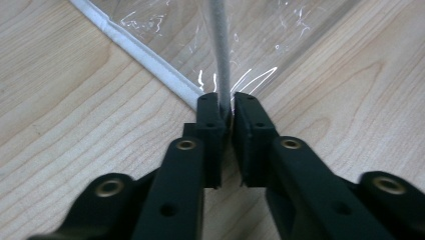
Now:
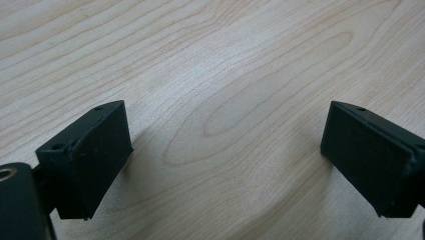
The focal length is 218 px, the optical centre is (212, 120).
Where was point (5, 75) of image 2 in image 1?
out of view
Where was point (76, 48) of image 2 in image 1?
[28, 177]
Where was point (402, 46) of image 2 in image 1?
[388, 130]
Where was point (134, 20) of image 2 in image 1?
[88, 133]
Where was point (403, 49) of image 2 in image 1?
[389, 134]
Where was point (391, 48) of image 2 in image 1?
[375, 134]
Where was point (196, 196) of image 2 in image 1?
out of view
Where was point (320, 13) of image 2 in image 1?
[290, 97]
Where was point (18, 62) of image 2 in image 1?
out of view
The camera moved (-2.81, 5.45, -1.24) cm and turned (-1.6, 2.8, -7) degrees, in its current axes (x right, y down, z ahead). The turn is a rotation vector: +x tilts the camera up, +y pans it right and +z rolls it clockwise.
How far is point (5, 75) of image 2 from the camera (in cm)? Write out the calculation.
Same point in image 1: out of view, so can't triangulate
Estimated depth ≈ 11.3 cm
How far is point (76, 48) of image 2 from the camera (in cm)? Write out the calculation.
Same point in image 1: (28, 177)
Lens distortion: small
Corrected for the turn = (28, 177) rotated by (1.6, -2.8, 7) degrees = (5, 149)
Shift in y = 149 − 48 = 101 px
Pixels from centre = 149 − 120 = 29 px
Depth = (focal length × move down − pixels from centre × move ahead) ÷ shift = (218 × 5.45 − 29 × (-1.24)) ÷ 101 = (1188.1 − (-35.96)) ÷ 101 = 1224.06 ÷ 101 = 12.1 cm
